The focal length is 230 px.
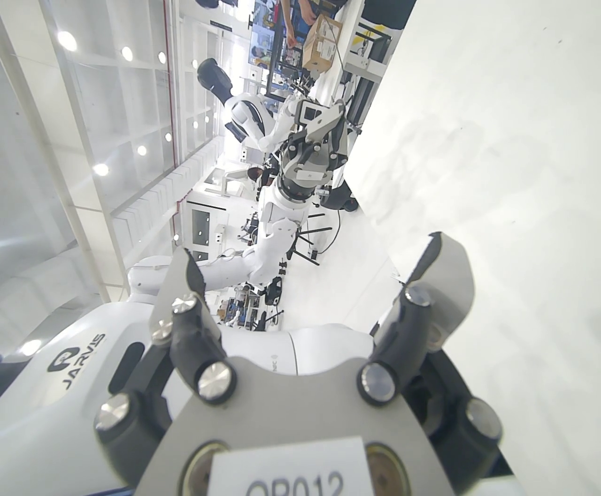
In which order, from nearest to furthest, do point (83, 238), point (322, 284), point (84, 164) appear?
point (322, 284) → point (84, 164) → point (83, 238)

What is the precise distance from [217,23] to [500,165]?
22.042 feet

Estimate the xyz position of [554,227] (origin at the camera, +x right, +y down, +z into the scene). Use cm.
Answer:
(19.3, -0.8, 16.3)

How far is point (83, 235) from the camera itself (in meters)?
3.58

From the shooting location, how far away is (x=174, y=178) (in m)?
5.01

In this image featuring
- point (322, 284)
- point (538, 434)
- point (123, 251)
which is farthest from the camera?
point (123, 251)

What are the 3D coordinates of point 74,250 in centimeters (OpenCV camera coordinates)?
(-396.6, 22.1, 359.4)

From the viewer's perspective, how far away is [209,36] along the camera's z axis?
4764mm

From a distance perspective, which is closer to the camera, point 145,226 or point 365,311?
point 365,311

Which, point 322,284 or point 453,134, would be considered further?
point 322,284

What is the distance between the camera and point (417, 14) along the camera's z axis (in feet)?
1.32

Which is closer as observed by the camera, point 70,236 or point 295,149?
point 295,149

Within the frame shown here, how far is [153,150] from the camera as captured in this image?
4.72 metres

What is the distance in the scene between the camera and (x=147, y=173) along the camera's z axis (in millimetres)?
4726

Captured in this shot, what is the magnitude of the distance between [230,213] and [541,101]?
19.210 ft

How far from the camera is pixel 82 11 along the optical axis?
282.7 centimetres

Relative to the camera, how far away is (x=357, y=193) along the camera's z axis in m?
0.50

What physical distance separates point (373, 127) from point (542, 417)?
514mm

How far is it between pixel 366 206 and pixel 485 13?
29.7cm

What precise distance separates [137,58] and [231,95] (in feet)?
13.15

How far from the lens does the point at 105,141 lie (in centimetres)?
365.6

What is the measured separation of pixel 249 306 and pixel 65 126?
3968mm

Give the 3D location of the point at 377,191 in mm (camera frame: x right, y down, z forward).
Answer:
(147, -92, 420)
